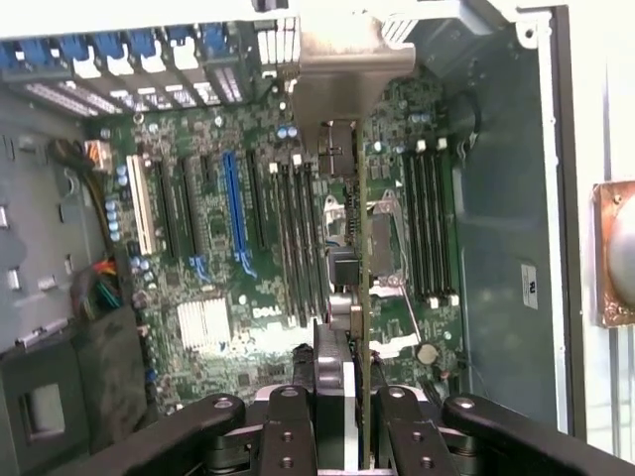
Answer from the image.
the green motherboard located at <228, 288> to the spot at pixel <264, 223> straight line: 7 cm
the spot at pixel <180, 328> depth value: 36 cm
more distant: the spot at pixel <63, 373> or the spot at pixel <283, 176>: the spot at pixel <283, 176>
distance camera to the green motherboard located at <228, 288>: 37 cm
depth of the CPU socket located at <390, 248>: 37 cm
